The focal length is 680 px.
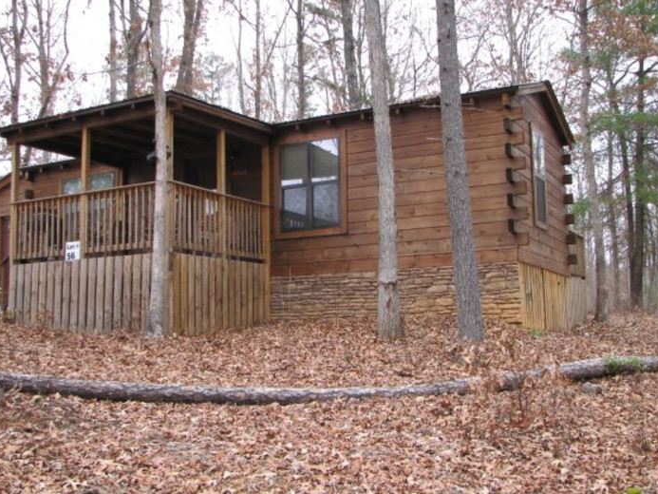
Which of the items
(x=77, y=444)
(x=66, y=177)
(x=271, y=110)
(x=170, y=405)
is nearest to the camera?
(x=77, y=444)

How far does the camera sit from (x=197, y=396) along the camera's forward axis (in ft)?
23.8

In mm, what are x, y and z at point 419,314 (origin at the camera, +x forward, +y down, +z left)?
(12894, 1276, -1695)

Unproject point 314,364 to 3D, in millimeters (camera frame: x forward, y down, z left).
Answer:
(9115, 1564, 191)

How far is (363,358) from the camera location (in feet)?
30.9

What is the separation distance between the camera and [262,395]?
7.29m

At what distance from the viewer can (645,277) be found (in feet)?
127

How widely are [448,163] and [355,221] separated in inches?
157

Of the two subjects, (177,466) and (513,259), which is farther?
(513,259)

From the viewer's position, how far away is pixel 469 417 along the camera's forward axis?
6.51 m

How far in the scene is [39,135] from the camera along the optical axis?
1338 centimetres

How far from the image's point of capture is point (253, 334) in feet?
38.9

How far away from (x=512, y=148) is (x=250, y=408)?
7613 millimetres

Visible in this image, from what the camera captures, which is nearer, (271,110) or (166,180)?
(166,180)

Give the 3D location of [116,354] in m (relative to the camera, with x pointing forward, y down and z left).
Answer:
(9.41, 1.49, 2.95)

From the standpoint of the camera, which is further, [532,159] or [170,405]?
[532,159]

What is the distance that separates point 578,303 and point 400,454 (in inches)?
533

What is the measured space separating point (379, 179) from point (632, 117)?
13.2 meters

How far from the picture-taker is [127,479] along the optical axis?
16.0ft

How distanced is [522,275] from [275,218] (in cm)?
512

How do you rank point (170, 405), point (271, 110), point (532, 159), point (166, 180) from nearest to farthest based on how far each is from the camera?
1. point (170, 405)
2. point (166, 180)
3. point (532, 159)
4. point (271, 110)

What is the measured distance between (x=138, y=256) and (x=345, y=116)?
4921 mm

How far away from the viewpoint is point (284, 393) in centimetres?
733
